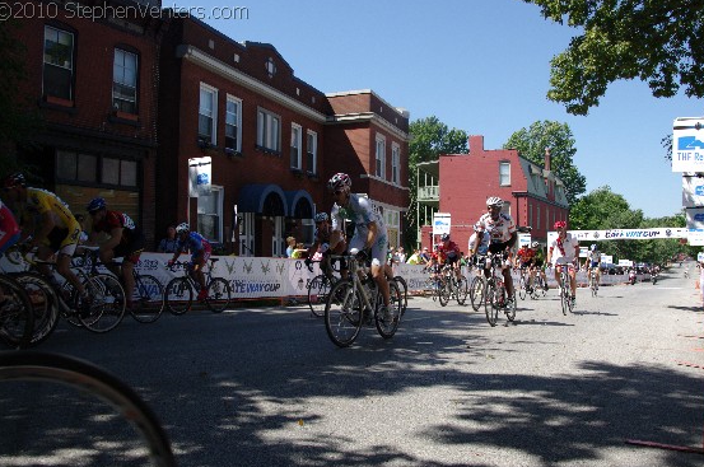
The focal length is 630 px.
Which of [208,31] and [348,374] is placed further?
[208,31]

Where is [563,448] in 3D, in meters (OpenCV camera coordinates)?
(1.29, 1.32, 3.83)

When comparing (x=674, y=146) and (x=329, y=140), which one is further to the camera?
(x=329, y=140)

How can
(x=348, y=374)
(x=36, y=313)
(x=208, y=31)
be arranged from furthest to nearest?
(x=208, y=31), (x=36, y=313), (x=348, y=374)

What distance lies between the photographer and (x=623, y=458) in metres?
3.67

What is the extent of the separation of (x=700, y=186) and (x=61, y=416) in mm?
15331

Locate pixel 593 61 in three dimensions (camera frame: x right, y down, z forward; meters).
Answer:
(5.87, -4.17, 15.28)

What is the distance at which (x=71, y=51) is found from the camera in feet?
57.3

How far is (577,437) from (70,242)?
6967 millimetres

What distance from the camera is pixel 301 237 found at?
2731 centimetres

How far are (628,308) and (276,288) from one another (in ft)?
31.2

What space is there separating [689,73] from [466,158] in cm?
4389

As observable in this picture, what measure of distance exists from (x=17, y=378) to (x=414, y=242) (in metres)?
65.2

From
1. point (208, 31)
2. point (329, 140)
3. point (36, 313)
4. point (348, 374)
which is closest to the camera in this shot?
point (348, 374)

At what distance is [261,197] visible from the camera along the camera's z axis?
22876 mm

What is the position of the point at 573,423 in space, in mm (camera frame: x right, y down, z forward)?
(1556, 1332, 4403)

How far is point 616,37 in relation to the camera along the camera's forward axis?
48.8 feet

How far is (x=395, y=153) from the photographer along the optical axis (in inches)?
1383

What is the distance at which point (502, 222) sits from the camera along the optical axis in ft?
35.8

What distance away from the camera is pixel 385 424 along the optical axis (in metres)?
4.30

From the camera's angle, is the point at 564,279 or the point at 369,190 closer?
the point at 564,279

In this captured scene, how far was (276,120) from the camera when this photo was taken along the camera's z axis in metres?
26.6

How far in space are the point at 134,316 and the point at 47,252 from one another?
2.59m
